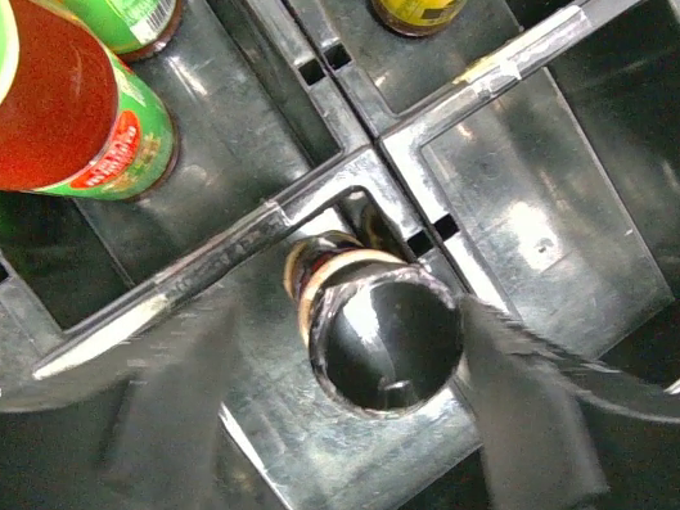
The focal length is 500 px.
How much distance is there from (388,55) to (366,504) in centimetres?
21.4

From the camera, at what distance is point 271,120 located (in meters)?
0.227

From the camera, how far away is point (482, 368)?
12.3cm

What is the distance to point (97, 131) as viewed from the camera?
134 millimetres

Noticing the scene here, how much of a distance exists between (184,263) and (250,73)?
4.45 inches

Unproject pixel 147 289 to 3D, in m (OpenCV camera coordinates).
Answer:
(-0.056, 0.010, 0.148)

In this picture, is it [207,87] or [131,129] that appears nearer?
[131,129]

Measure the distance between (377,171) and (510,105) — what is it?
0.385 feet

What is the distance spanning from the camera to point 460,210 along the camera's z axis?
9.27 inches

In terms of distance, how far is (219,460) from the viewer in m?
0.211

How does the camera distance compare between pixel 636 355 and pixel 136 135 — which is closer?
pixel 136 135

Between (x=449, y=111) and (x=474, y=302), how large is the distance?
0.198ft

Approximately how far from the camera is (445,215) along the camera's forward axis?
0.155 metres

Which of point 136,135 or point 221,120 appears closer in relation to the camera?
point 136,135

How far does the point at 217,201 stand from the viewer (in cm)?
22.7

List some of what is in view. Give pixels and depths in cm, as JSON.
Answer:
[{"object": "black-capped bottle", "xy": [382, 339], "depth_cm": 12.4}, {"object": "black tray", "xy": [523, 57], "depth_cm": 15.3}]

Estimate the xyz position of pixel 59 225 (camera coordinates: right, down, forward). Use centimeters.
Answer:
(-10.9, -1.2, 19.7)

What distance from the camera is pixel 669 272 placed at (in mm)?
245
